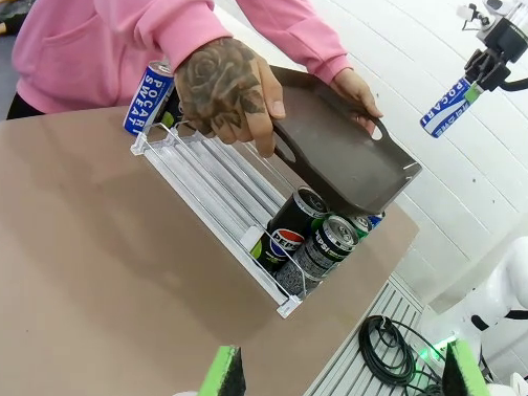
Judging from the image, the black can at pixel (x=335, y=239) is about 133 mm long.
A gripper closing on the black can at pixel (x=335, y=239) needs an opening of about 49 mm.
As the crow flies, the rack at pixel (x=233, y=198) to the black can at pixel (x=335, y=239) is 242 mm.
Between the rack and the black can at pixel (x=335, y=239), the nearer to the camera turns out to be the black can.
